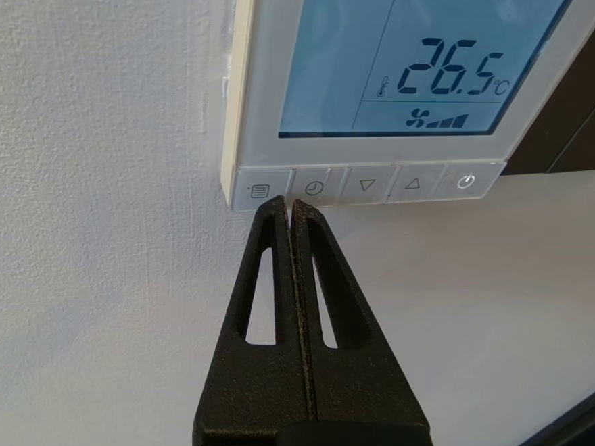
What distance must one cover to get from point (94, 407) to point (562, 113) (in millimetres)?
225

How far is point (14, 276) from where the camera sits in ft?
0.440

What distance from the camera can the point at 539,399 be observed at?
1.375 ft

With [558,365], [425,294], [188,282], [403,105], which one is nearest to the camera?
[403,105]

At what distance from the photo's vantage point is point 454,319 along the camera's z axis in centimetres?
25.0

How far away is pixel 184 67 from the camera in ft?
0.351

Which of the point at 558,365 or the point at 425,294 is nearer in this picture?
the point at 425,294

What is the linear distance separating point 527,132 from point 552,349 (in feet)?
0.827

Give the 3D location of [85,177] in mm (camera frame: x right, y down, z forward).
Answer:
(-60, -13, 119)

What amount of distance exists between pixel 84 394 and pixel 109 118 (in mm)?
143

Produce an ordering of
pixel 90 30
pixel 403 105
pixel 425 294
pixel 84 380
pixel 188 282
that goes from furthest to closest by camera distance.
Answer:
1. pixel 425 294
2. pixel 84 380
3. pixel 188 282
4. pixel 403 105
5. pixel 90 30

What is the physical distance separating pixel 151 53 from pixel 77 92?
0.068 ft

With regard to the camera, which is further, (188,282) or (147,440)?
(147,440)

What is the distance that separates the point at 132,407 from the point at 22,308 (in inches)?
3.59

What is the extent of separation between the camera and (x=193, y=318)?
0.589 feet

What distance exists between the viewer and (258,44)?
0.301ft

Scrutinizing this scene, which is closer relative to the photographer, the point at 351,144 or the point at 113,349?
the point at 351,144

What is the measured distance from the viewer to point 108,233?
0.445 feet

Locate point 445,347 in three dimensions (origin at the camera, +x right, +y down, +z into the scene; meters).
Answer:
(0.088, 0.075, 0.272)

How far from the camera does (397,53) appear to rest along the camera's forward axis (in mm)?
105

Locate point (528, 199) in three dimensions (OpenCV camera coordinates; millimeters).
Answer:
(95, -10, 192)

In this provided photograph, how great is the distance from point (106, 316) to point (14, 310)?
0.105ft

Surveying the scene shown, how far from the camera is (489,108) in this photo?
0.408 feet
